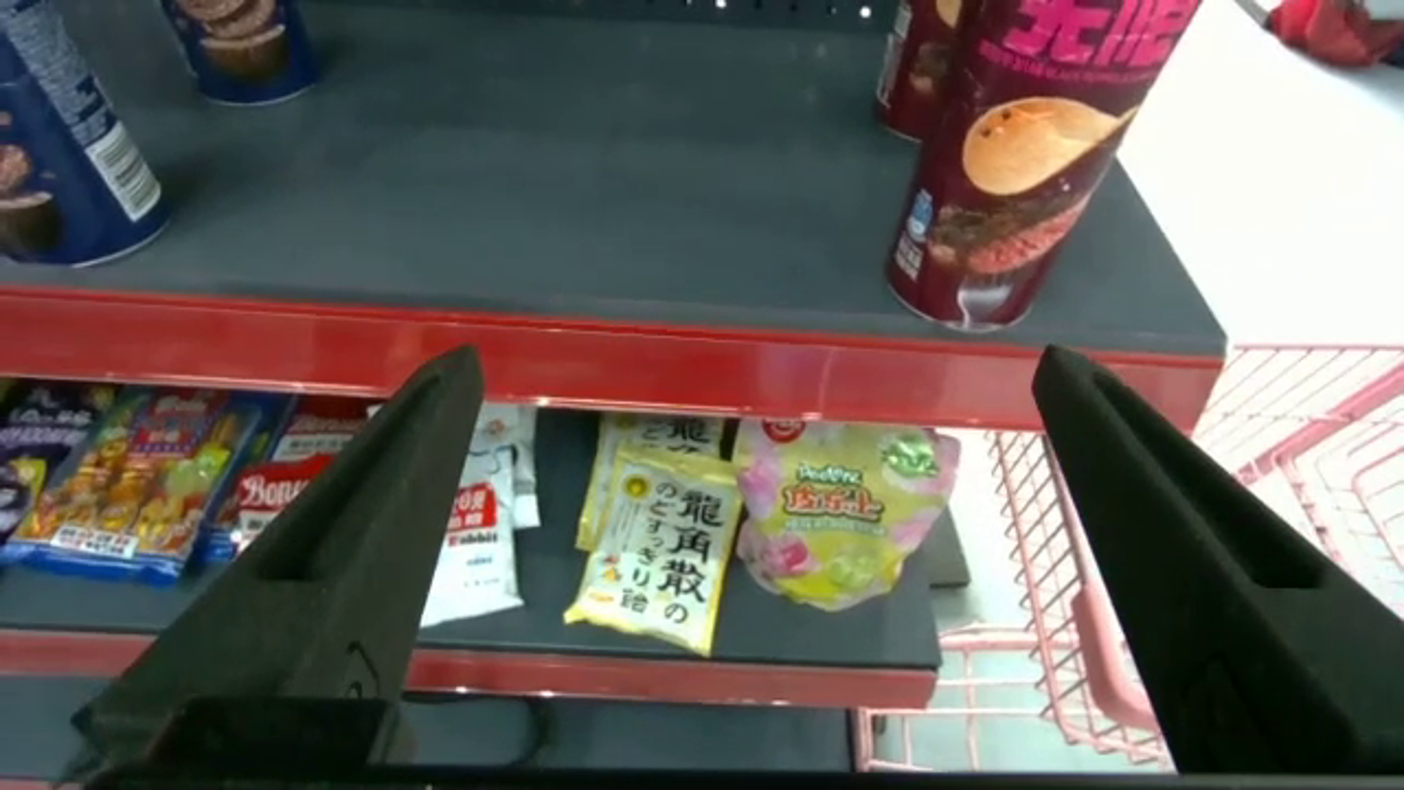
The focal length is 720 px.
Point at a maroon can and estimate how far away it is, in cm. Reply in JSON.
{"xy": [1021, 152], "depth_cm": 24.1}
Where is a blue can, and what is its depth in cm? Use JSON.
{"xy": [53, 132], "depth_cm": 26.6}
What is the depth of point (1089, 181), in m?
0.250
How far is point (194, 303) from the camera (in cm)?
29.1
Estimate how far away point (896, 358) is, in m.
0.300
